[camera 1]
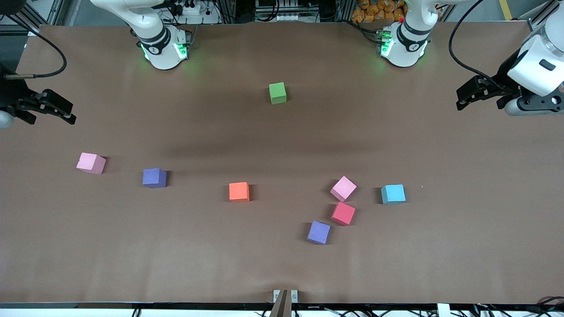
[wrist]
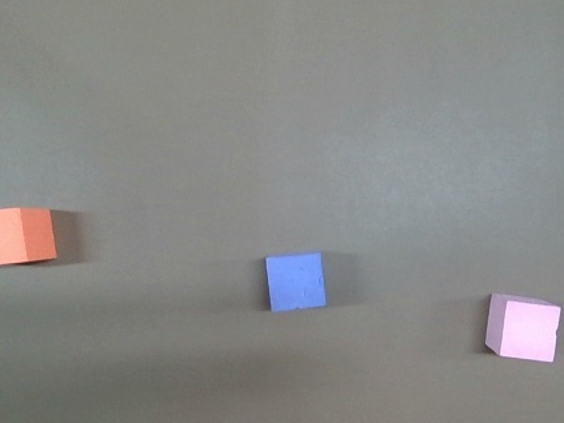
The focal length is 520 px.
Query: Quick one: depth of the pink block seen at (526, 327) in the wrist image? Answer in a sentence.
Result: The distance between the camera and the pink block seen at (526, 327) in the wrist image comes out to 0.56 meters.
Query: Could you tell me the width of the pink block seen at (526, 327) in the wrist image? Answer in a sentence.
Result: The pink block seen at (526, 327) in the wrist image is roughly 0.07 meters across.
